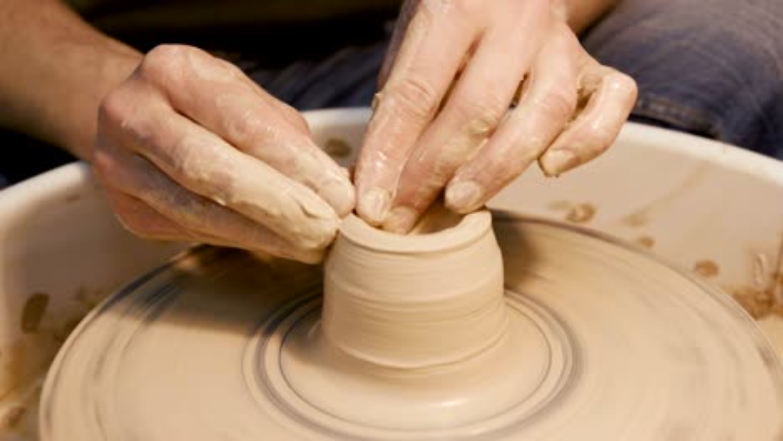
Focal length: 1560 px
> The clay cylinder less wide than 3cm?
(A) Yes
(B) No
(B) No
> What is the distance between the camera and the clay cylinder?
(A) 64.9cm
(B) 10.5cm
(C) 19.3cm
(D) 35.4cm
(A) 64.9cm
